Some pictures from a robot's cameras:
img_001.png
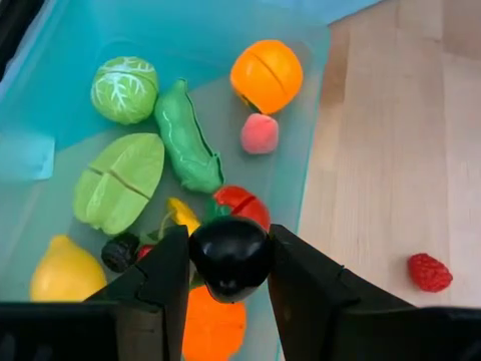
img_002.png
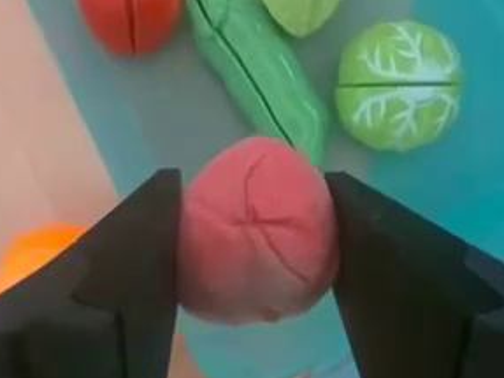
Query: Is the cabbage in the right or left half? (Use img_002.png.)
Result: right
